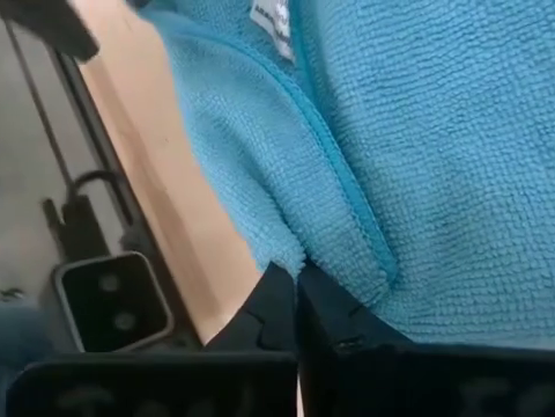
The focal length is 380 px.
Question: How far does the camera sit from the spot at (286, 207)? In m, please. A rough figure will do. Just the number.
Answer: 0.11

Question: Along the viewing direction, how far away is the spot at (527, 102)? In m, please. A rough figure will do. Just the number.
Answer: 0.09

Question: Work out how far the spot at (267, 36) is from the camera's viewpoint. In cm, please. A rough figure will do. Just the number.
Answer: 12

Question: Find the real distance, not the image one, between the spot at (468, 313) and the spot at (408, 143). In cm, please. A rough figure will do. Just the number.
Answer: 5

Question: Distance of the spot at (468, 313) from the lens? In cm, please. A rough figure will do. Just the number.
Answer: 10

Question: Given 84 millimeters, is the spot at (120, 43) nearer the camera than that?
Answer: No

